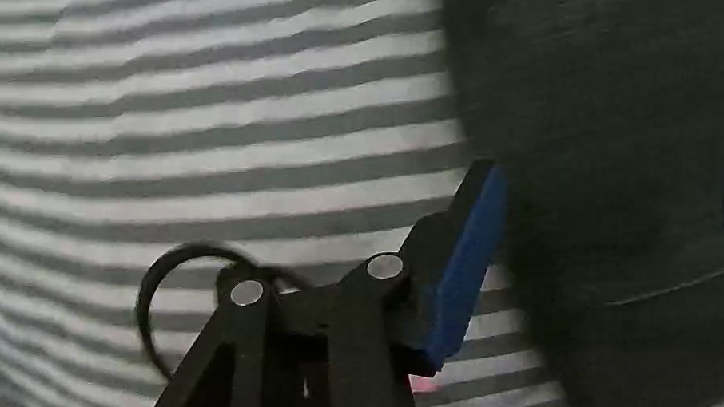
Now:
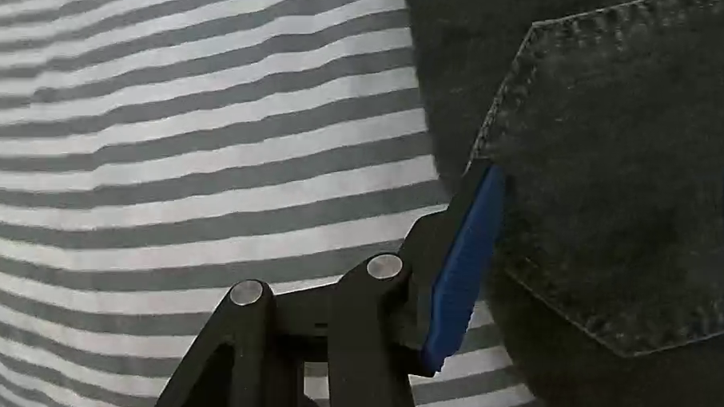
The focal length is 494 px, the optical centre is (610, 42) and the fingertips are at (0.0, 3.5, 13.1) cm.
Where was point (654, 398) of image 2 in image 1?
[652, 374]
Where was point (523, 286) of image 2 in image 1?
[530, 265]
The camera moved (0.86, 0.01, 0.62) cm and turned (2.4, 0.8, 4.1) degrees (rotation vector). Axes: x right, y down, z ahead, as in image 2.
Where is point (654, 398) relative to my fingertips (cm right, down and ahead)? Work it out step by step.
In image 1: (652, 374)
Lens distortion: too large to triangulate
Estimated depth ≈ 11.5 cm
Right of the camera ≈ 1.3 cm
Down from the camera ≈ 10.3 cm
From the fingertips = (right, down, depth) - fingertips = (1.3, 10.3, 11.5) - (0.0, 3.5, 13.1) = (1.3, 6.8, -1.6) cm
Is that point where the fingertips would close? no
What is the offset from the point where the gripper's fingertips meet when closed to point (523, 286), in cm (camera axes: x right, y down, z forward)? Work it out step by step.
In image 1: (530, 265)
Lens distortion: too large to triangulate
Estimated depth ≈ 12.9 cm
Right of the camera ≈ -2.5 cm
Down from the camera ≈ 7.1 cm
From the fingertips = (right, down, depth) - fingertips = (-2.5, 7.1, 12.9) - (0.0, 3.5, 13.1) = (-2.5, 3.6, -0.2) cm
Is that point where the fingertips would close? no
